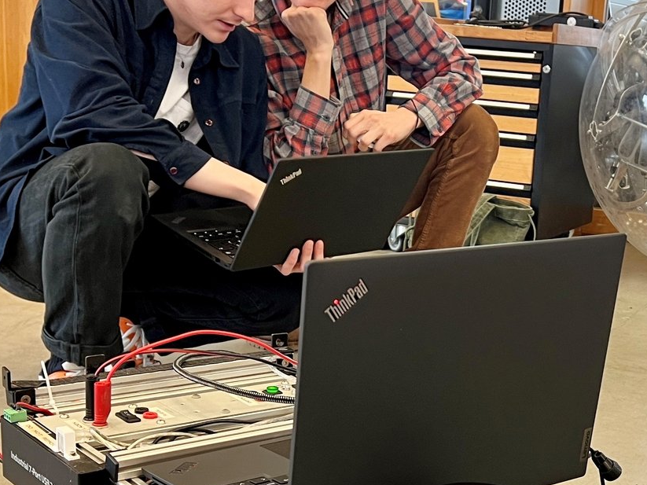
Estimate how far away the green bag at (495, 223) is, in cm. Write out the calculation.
Opposite edges: (470, 224), (533, 224)
Actual size ≈ 20.8 cm
Apparent size = 533 − 470 = 63 px
Focal length ≈ 1040 px
Depth = focal length × actual size ÷ apparent size = 1040 × 20.8 ÷ 63 = 343.4 cm
